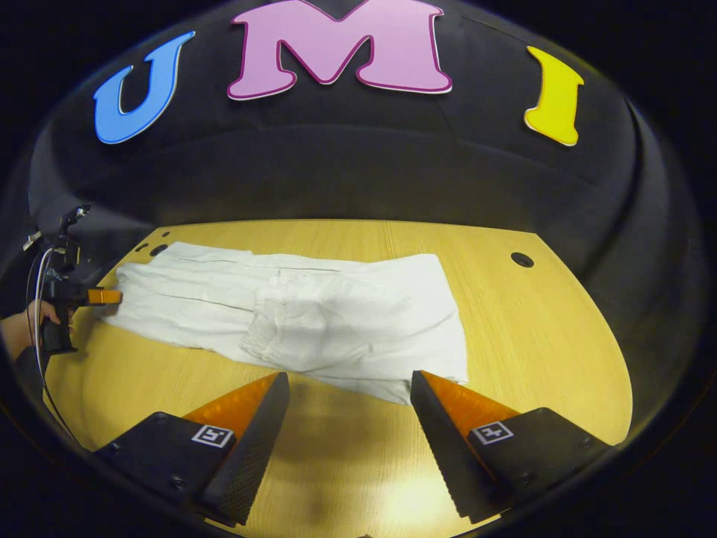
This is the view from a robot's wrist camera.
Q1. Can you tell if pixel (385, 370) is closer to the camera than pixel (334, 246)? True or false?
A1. True

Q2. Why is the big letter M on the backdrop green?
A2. The letter M isn't green; it is pink.

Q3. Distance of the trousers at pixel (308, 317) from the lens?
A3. 10.3 in

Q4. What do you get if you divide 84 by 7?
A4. 12

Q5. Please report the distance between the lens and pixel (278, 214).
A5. 20.7 in

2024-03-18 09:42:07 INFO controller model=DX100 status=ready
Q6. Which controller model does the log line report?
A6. DX100

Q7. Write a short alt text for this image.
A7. A wrist camera view of a white garment laid out on a wooden table, with colourful letters on a dark backdrop behind it.

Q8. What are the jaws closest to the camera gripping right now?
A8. They aren't gripping anything; the two jaws are open and apart.

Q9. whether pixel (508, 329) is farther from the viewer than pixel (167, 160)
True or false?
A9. False

